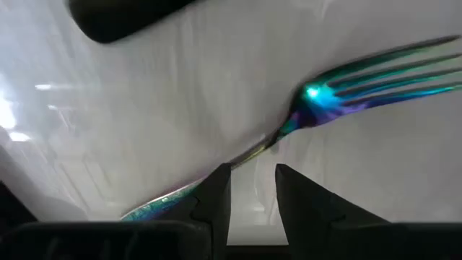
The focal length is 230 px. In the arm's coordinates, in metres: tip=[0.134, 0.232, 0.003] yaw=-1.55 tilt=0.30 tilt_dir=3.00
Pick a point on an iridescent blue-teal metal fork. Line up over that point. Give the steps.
Iridescent blue-teal metal fork: pixel (361, 80)
Going straight down, the gripper lands at: (254, 162)
Error right in the image ≈ 0.038 m
Error up in the image ≈ 0.044 m
Image right, in the arm's axes = (cos(yaw), sin(yaw)) = (cos(-1.55), sin(-1.55)) = (0.021, -1.000)
Image up, in the arm's axes = (-sin(yaw), cos(yaw)) = (1.000, 0.021)
Move = error right × image right + error up × image up = 0.038 × (0.021, -1.000) + 0.044 × (1.000, 0.021) = (0.045, -0.037) m
New position = tip + move = (0.134, 0.232) + (0.045, -0.037) = (0.179, 0.195) m
Distance to move = √(0.045² + (-0.037)²) = 0.058 m
Lined up already (within 0.02 m)? 0.058 ≥ 0.02, so no
